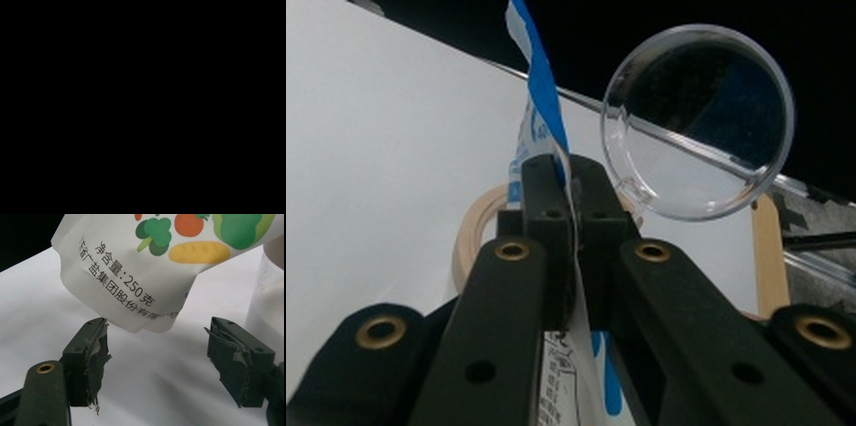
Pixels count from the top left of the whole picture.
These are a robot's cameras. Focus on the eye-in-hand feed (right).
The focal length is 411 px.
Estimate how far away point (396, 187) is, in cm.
29.3
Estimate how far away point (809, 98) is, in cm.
100.8
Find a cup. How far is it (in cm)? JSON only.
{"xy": [700, 127], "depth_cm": 17.9}
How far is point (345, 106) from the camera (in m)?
0.331
